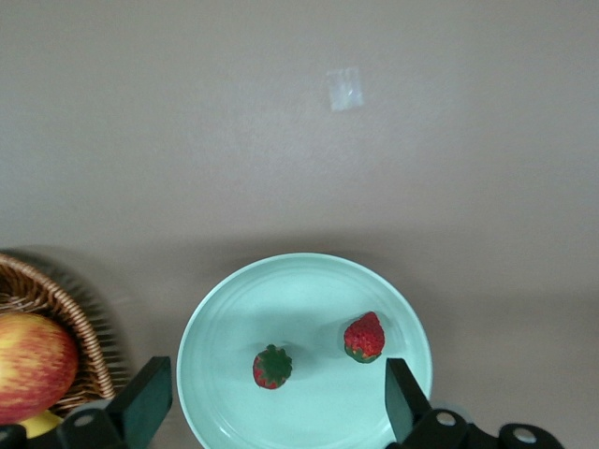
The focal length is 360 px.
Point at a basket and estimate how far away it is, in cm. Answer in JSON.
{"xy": [28, 290], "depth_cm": 27.9}
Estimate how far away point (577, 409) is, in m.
0.307
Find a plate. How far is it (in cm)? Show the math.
Pixel: (296, 301)
Opposite edges: (179, 351), (430, 351)
Apparent size = 430 − 179 = 251 px
Real size ≈ 19.1 cm
Depth = focal length × real size ÷ apparent size = 360 × 19.1 ÷ 251 = 27.4 cm
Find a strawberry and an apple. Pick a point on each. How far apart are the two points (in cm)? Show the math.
Strawberry: pixel (365, 336), depth ≈ 27.4 cm
Apple: pixel (38, 351), depth ≈ 24.4 cm
Offset in the image plane ≈ 22.7 cm
Depth offset = 27.4 − 24.4 = 3.0 cm
Straight-line distance = √(offset in the image plane² + depth offset²) = √(22.7² + 3.0²) = 22.9 cm
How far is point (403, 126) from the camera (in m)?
0.282
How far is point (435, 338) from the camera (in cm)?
30.2
